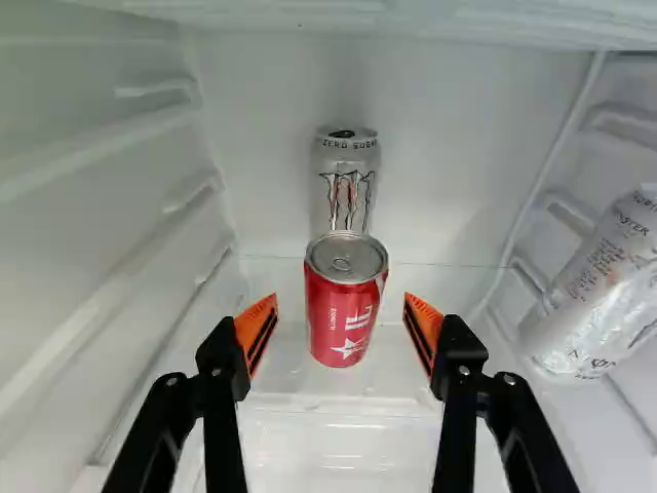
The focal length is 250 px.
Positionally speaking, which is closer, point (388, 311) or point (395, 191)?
point (395, 191)

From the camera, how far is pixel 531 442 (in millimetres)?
86

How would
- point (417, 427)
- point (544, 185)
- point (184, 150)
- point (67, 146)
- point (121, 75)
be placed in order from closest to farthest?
1. point (67, 146)
2. point (121, 75)
3. point (184, 150)
4. point (544, 185)
5. point (417, 427)

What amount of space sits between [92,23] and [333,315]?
0.729 feet

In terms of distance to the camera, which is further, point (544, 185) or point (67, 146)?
point (544, 185)

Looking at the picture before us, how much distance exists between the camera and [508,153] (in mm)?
256

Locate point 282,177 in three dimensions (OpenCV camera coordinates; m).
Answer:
(-0.063, -0.090, 0.278)

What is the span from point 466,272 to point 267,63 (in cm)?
33.7

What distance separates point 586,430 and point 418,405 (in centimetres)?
18.2

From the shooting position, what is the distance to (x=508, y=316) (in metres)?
0.32

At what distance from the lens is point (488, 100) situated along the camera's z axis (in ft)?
0.75

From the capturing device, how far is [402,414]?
0.34m

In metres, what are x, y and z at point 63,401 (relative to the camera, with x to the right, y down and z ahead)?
(-0.155, 0.082, 0.132)

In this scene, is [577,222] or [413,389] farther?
[413,389]

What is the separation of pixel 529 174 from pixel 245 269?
371 mm

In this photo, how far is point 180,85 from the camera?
0.21 m

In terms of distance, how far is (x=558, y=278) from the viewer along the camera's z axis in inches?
7.22

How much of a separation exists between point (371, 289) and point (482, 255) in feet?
0.82

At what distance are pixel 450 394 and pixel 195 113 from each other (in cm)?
29.7

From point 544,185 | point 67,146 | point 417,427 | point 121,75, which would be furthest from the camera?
point 417,427

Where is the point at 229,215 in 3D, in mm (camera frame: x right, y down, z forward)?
(-136, -51, 307)

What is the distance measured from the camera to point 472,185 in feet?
0.90

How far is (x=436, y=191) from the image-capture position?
28.1 cm
